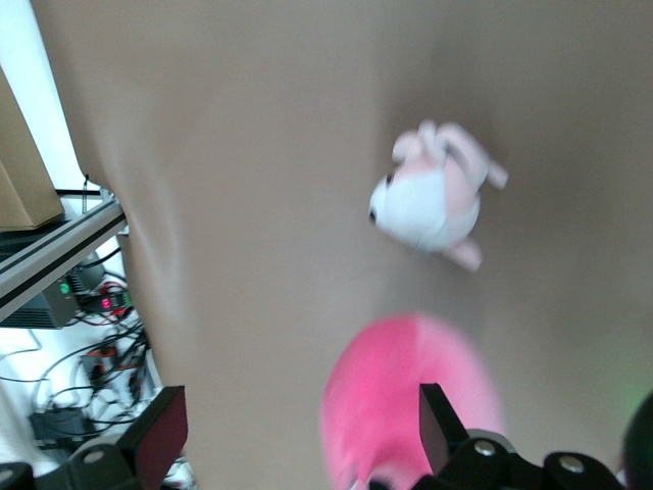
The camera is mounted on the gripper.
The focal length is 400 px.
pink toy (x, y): (408,399)
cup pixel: not in this picture
